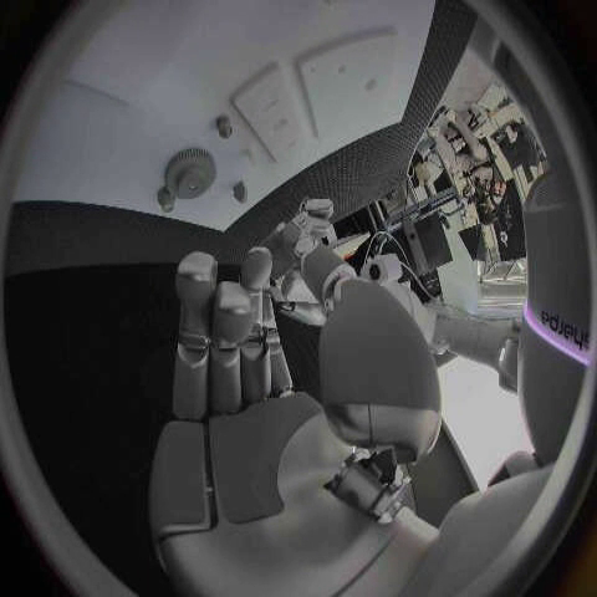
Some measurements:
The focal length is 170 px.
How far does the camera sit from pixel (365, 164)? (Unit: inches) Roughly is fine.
12in
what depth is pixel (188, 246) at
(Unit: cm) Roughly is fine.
31cm
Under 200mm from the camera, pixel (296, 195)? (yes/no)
no
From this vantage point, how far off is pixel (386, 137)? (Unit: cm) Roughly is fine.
23cm
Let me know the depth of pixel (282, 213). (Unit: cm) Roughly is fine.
40cm
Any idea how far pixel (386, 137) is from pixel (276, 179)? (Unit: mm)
223mm
